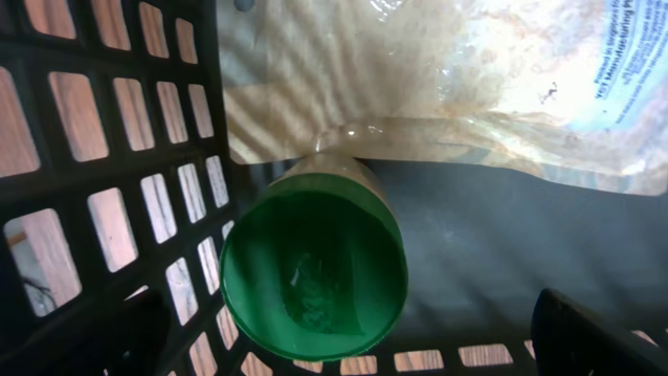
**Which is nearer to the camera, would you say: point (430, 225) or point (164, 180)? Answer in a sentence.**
That's point (164, 180).

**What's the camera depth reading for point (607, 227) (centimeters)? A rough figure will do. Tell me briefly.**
About 19 cm.

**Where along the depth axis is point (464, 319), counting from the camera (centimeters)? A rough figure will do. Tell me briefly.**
Somewhere near 21 cm.

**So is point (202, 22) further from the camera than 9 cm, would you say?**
Yes

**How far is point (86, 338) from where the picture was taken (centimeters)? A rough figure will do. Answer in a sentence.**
The depth is 7 cm.

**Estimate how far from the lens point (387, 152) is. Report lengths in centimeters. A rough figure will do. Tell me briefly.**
17 cm or so.

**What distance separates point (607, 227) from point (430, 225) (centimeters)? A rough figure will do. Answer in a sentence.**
My estimate is 10 cm.

